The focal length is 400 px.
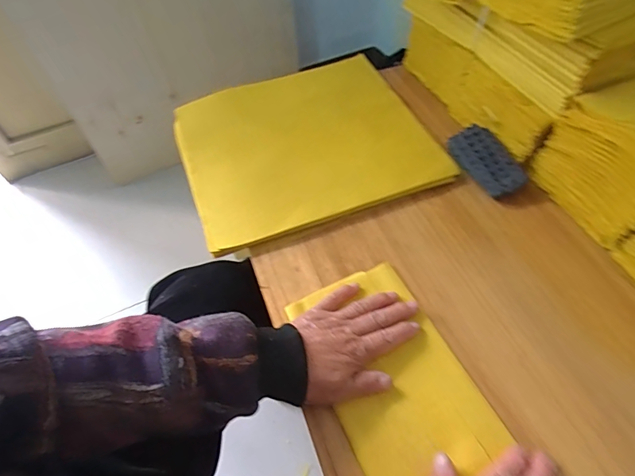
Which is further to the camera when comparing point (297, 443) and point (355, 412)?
point (297, 443)

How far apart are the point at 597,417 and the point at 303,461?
551mm

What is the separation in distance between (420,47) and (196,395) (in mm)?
579

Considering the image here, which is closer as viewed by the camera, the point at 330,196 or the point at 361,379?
the point at 361,379

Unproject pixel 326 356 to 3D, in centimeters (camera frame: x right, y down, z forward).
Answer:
(0.8, 10.4, 35.1)

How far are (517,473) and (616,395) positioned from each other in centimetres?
12.8

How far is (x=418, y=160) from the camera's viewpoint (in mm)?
525

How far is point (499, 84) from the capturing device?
501 mm

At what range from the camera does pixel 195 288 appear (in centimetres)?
44.9

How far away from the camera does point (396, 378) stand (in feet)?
1.214

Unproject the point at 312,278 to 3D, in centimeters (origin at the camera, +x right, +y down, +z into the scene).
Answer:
(-0.6, 4.6, 45.0)

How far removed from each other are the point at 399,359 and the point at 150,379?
219 millimetres

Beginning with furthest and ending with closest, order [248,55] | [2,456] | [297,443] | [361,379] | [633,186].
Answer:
[248,55], [297,443], [633,186], [361,379], [2,456]

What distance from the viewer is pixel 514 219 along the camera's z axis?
47.7cm

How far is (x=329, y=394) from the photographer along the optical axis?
1.132 ft

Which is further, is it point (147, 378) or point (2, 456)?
point (147, 378)

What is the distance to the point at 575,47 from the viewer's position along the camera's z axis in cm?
38.9

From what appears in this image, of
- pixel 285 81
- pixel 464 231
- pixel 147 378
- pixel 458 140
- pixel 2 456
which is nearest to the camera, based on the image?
pixel 2 456

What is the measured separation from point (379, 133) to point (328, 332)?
0.995 feet

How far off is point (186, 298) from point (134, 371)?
0.504 feet

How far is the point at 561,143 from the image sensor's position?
455mm

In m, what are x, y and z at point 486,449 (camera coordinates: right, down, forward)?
(0.139, 0.175, 0.330)

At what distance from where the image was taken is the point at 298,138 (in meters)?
0.558
